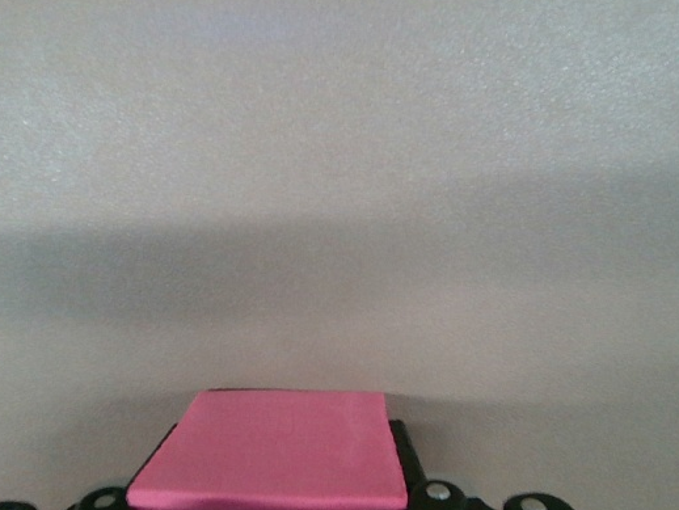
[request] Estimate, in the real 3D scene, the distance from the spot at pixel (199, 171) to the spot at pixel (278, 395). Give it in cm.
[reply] That's roughly 7.3 cm.
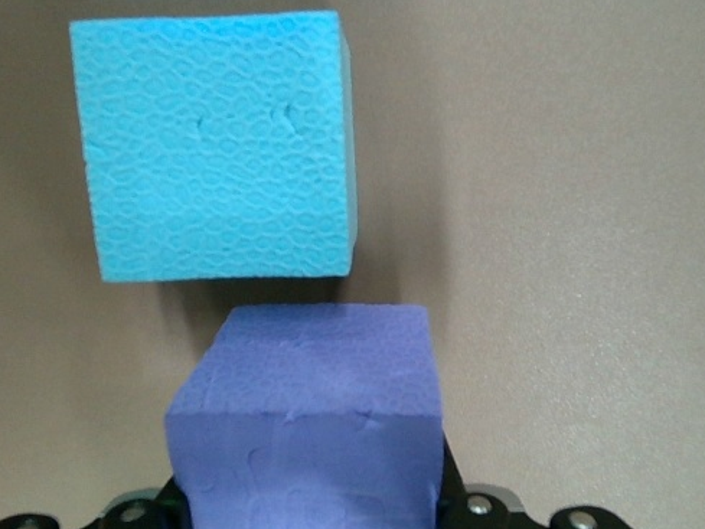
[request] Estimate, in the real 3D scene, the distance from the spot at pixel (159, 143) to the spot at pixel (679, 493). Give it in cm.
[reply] That's roughly 20.5 cm.
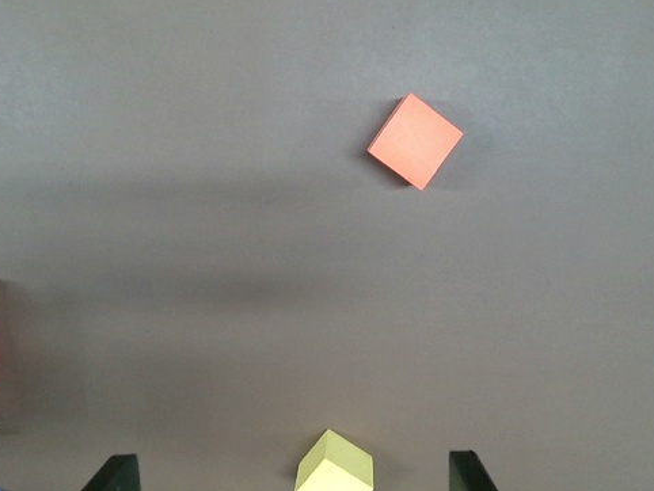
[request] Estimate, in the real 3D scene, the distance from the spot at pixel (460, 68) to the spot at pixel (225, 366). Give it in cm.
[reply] That's roughly 39.6 cm.
